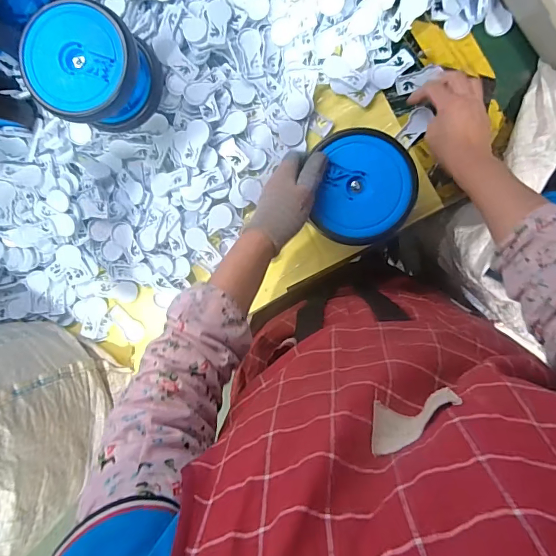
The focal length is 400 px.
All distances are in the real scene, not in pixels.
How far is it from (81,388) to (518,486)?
53.9 centimetres

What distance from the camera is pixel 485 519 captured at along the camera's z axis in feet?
0.591

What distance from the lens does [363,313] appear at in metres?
0.453

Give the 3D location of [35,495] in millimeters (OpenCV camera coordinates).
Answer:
(-292, 257, 495)

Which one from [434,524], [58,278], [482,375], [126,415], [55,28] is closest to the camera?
[434,524]

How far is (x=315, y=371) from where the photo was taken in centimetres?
32.4

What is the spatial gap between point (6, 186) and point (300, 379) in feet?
1.721

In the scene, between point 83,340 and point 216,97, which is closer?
point 216,97

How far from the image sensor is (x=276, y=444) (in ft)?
0.856

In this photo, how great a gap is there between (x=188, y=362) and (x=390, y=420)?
0.595 ft

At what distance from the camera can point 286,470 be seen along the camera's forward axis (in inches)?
9.50

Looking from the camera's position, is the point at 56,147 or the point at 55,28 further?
the point at 56,147

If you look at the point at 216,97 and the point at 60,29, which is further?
the point at 216,97

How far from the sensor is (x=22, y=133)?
21.26 inches

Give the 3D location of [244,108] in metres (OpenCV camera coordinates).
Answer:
(-0.048, -0.246, 0.546)

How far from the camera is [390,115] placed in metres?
0.543

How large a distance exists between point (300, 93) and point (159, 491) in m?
0.481

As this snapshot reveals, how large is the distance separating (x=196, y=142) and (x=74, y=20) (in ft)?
0.644

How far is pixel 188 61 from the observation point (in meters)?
0.513

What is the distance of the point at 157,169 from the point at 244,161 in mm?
129

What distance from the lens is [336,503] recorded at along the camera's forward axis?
0.222m

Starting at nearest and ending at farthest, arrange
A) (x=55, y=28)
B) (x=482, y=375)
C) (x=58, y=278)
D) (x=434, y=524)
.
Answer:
(x=434, y=524) < (x=482, y=375) < (x=55, y=28) < (x=58, y=278)

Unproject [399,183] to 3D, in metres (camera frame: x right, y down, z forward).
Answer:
(0.137, -0.109, 0.446)
